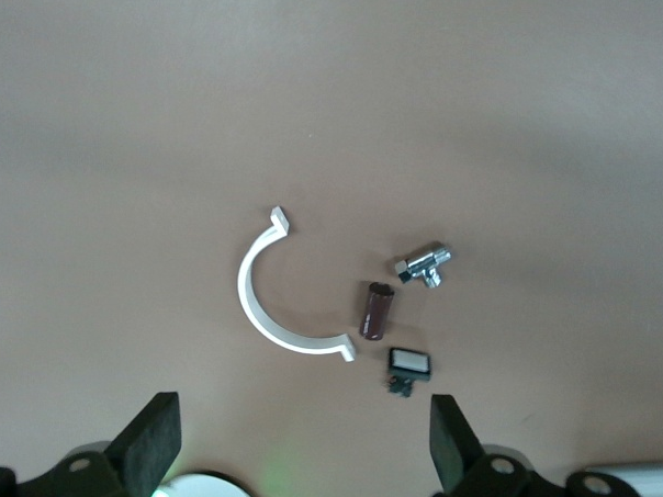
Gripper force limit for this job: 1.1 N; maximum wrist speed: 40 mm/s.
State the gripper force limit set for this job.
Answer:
1.1 N
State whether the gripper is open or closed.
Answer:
Open
How far into the scene is the brown cylinder at (377, 311), counting from the camera (inches)?
Answer:
18.3
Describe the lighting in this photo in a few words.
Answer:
Dim, with soft shadows
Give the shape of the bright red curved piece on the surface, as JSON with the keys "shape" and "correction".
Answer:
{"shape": "C-shaped arc", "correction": "The curved piece is white, not bright red."}
Can you see whether the white clamp at (253, 304) or point (190, 443) is farther from the camera?
Answer:
point (190, 443)
